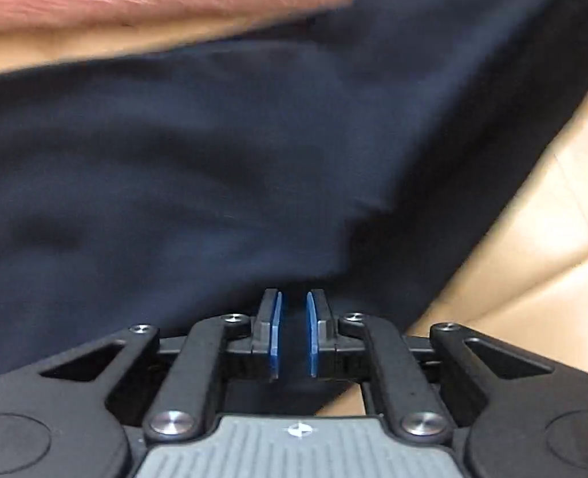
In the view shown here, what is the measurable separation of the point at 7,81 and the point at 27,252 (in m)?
0.084

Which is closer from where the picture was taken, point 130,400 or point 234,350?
point 130,400

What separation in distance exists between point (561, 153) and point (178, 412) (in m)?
0.394

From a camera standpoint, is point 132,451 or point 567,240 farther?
point 567,240

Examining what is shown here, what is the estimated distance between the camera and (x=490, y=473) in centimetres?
4.9

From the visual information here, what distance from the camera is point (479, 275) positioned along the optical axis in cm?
24.6

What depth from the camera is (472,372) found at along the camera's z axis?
0.076 meters

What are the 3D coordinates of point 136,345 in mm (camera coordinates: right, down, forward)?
(-34, 24, 87)

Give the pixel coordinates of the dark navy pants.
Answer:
(160,170)

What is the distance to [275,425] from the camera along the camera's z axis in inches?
2.50

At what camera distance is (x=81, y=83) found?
0.580 ft

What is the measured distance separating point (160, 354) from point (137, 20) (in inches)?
8.99

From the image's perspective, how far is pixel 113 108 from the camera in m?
0.181

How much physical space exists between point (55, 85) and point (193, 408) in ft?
0.575

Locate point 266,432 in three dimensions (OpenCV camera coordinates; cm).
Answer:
(-0.4, 3.1, 6.2)

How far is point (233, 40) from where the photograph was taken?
242 millimetres

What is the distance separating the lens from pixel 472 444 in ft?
0.183

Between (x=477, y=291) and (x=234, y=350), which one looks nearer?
(x=234, y=350)
